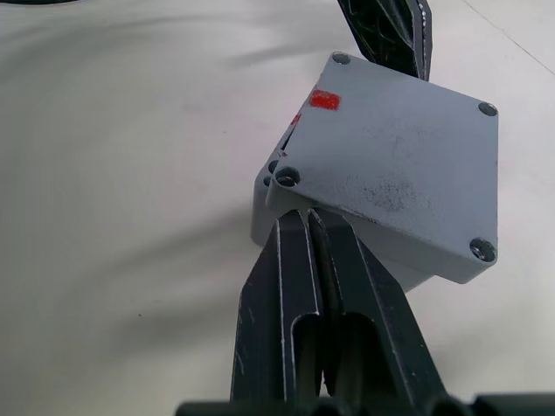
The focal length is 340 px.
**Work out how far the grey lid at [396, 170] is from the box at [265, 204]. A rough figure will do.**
About 4 cm, straight-line.

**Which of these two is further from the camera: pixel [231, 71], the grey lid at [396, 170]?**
That's pixel [231, 71].

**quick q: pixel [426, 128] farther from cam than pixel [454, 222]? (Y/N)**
Y

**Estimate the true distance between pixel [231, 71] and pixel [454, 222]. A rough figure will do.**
About 16 cm apart.

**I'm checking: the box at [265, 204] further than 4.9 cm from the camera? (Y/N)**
Y

